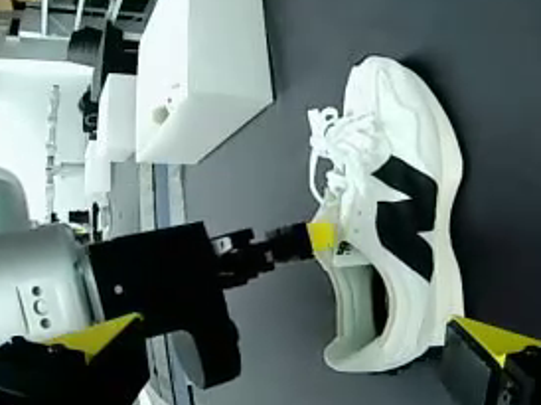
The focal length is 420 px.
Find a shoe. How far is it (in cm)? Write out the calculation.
Location: (391, 149)
Opposite edges: (317, 216), (449, 214)
Size in the image = √((449 - 317)² + (216 - 214)²) = 132 px
Real size ≈ 11.6 cm
Depth = focal length × real size / size in the image = 420 × 11.6 / 132 = 36.9 cm
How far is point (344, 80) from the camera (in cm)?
49.4
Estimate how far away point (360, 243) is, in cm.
31.6
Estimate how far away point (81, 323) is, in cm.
19.5
